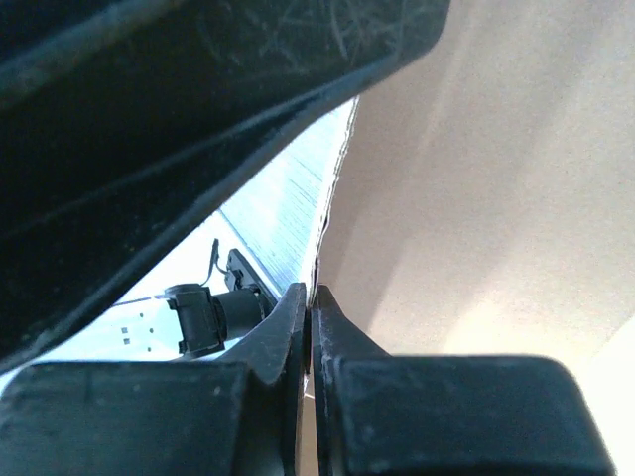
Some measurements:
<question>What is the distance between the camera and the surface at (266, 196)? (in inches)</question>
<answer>about 19.8 in</answer>
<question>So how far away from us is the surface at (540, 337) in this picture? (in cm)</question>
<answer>about 25.2 cm</answer>
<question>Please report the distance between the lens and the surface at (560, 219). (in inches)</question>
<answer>about 9.4 in</answer>
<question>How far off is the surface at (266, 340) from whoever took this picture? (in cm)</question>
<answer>about 8.9 cm</answer>
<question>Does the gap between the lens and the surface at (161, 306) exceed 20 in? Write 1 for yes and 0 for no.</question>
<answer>0</answer>
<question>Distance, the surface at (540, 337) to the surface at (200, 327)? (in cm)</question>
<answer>about 33.6 cm</answer>
